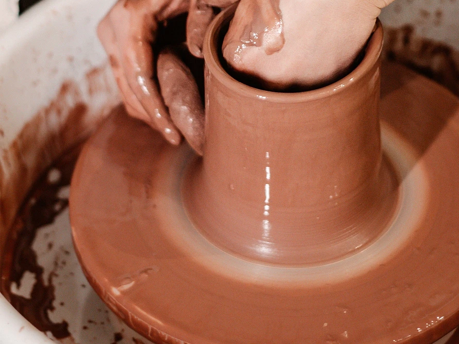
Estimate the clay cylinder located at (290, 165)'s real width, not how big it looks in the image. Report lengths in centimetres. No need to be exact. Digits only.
12

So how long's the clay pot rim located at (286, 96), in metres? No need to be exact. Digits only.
0.10

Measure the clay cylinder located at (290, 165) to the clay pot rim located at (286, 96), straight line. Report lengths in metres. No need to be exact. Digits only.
0.05

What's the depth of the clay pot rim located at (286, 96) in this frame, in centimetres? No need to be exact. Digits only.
50

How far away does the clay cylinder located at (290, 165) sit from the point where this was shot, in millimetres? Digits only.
518

